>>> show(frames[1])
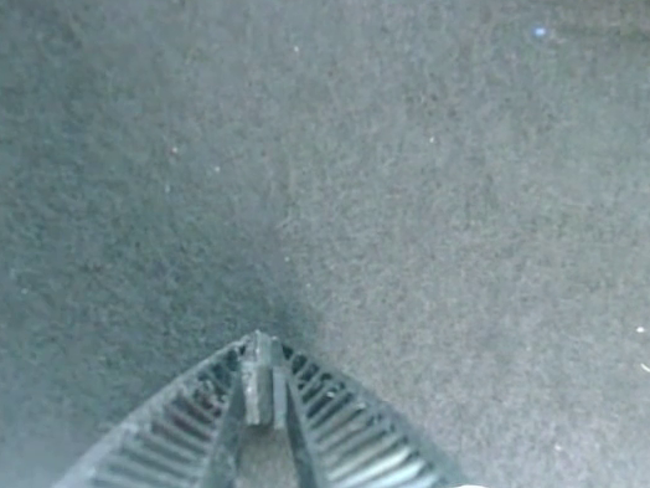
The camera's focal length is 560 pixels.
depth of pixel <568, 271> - 6.0 inches
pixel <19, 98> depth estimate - 5.4 inches
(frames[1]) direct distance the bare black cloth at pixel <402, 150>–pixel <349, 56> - 1.1 inches
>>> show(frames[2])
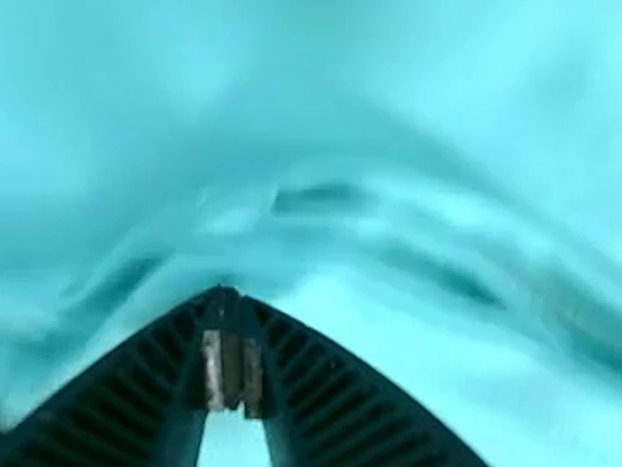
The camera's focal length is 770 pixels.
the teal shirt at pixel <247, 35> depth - 5.5 inches
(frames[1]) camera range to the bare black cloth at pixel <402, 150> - 5.9 inches
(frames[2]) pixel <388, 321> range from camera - 6.1 inches
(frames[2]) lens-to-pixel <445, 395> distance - 6.3 inches
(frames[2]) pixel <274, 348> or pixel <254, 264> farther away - pixel <254, 264>
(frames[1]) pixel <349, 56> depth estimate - 5.8 inches
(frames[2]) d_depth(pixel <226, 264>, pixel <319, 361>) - 1.5 inches
